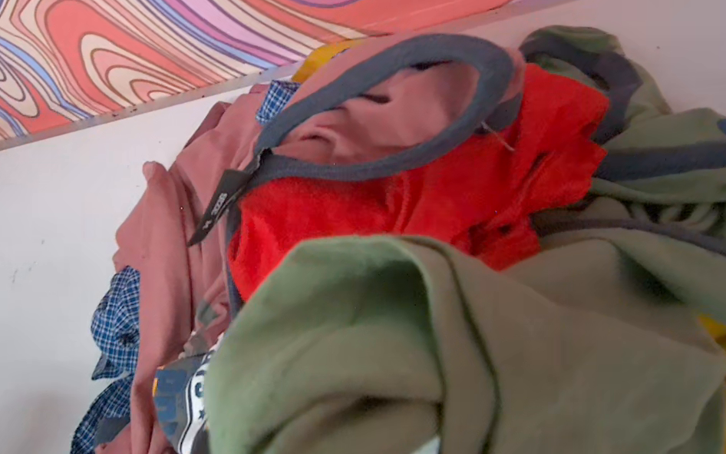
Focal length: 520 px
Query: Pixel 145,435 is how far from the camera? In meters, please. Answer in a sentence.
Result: Pixel 145,435 sits 0.329 metres from the camera.
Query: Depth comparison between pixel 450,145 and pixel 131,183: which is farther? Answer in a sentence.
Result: Of pixel 450,145 and pixel 131,183, the one sitting further away is pixel 131,183.
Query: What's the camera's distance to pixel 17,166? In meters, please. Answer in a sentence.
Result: The distance from the camera to pixel 17,166 is 0.643 metres.
